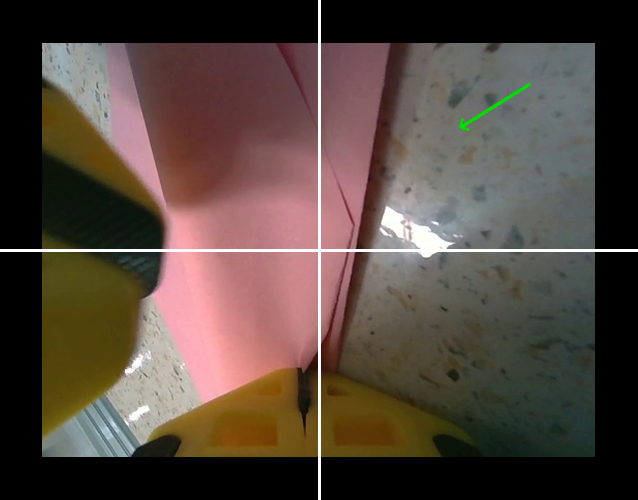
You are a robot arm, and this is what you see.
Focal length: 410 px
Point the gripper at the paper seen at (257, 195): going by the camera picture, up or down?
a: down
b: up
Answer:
b
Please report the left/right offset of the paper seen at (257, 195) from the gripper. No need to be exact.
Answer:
left by 1 cm
